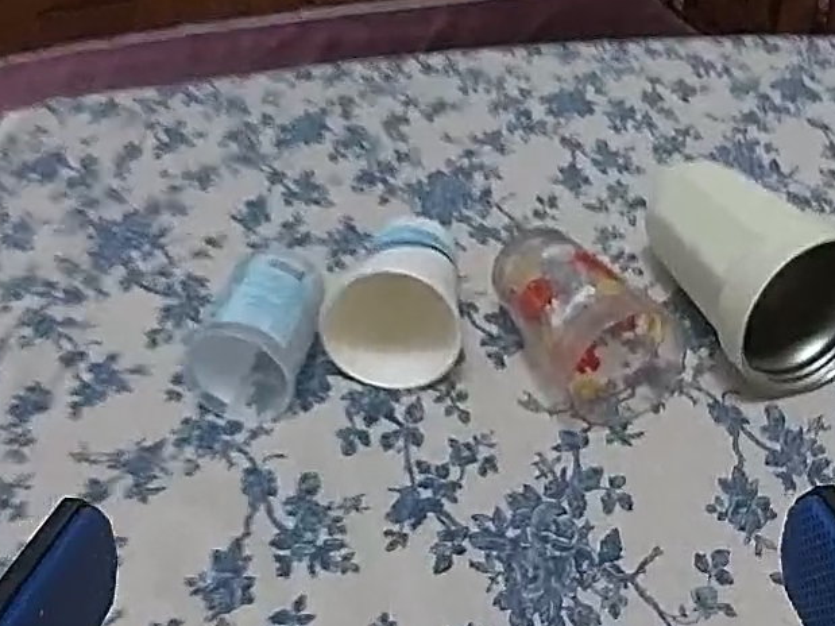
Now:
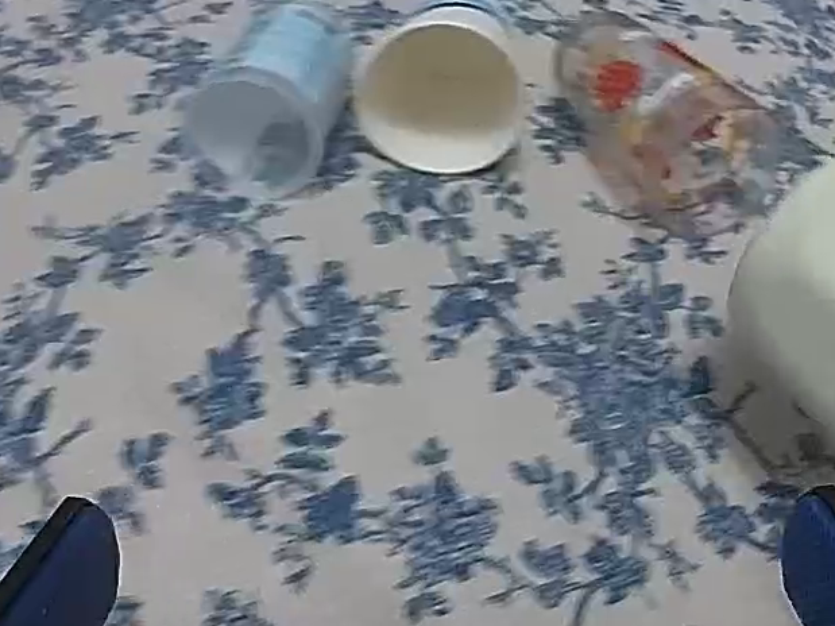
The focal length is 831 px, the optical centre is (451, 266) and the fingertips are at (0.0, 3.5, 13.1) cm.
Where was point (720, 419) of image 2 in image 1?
[624, 582]
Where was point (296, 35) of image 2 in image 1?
[268, 287]
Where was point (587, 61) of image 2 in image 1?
[515, 278]
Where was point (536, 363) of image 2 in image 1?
[470, 548]
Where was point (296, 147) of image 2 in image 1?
[278, 377]
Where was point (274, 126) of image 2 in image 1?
[260, 359]
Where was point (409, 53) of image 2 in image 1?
[360, 297]
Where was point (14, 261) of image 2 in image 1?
[58, 482]
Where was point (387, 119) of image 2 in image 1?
[351, 347]
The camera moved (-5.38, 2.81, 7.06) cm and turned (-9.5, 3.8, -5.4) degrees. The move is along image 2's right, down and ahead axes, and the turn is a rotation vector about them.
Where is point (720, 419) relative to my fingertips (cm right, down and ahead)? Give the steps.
Match in image 1: (624, 582)
Lens distortion: large, but it has little effect on this depth
With the camera's turn undone = (624, 582) rotated by (9.5, -3.8, 5.4) degrees = (538, 441)
Disparity in x = 538 − 720 = -182 px
Pixels from centre = 538 − 451 = 87 px
Depth = (focal length × move right − pixels from centre × move ahead) ÷ disparity = (831 × (-5.38) − 87 × 7.06) ÷ (-182) = (-4470.78 − 614.22) ÷ (-182) = -5085 ÷ (-182) = 27.9 cm
Right of the camera ≈ 9.5 cm
Down from the camera ≈ 5.4 cm
From the fingertips = (right, down, depth) − fingertips = (9.5, 5.4, 27.9) − (0.0, 3.5, 13.1) = (9.5, 1.9, 14.8) cm
Would closing now pinch that exact spot? no
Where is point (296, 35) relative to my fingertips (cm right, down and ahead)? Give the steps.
Match in image 1: (268, 287)
Lens distortion: too large to triangulate
Estimated depth ≈ 33.6 cm
Right of the camera ≈ -6.6 cm
Down from the camera ≈ -9.7 cm
From the fingertips = (right, down, depth) − fingertips = (-6.6, -9.7, 33.6) − (0.0, 3.5, 13.1) = (-6.6, -13.2, 20.5) cm
Would closing now pinch that exact spot? no
